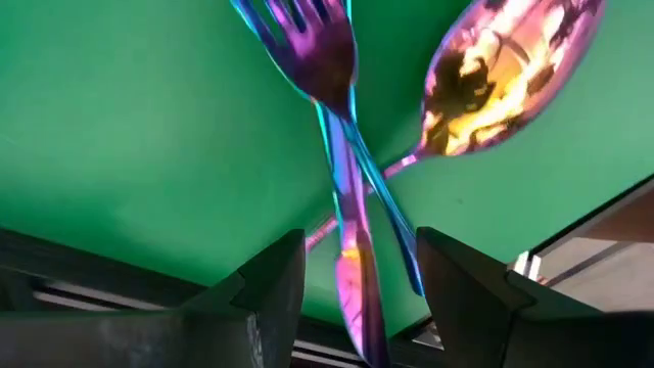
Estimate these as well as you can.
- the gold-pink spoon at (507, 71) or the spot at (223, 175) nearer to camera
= gold-pink spoon at (507, 71)
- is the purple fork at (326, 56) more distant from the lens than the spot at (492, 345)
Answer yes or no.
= yes
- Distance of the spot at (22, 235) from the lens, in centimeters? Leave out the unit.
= 15
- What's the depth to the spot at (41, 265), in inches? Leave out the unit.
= 6
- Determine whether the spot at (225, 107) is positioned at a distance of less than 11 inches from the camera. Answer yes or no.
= yes
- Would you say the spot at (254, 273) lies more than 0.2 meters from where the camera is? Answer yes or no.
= no
